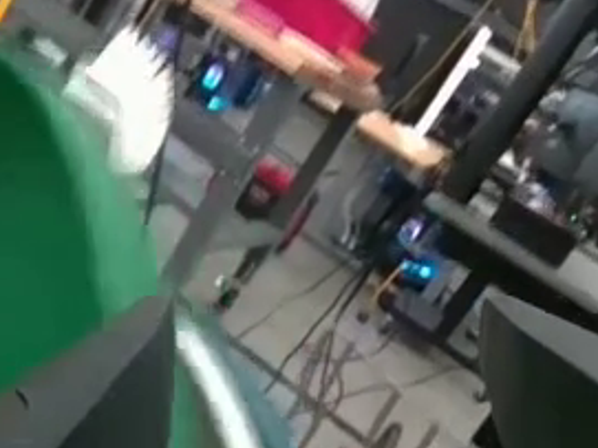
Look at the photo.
1. How far does the camera sit from the surface at (508, 146)?
(a) 696 mm
(b) 1027 mm
(b)
2. What is the true 3D distance from the surface at (568, 416) to the surface at (100, 409)?
(a) 27 mm
(b) 53 mm
(c) 101 mm
(b)
3. The surface at (499, 416) and the surface at (285, 76): which is further from the camera?
(a) the surface at (285, 76)
(b) the surface at (499, 416)
(a)
4. Which object lies further away from the lens, the surface at (201, 204) or the surface at (100, 409)?
(a) the surface at (201, 204)
(b) the surface at (100, 409)
(a)
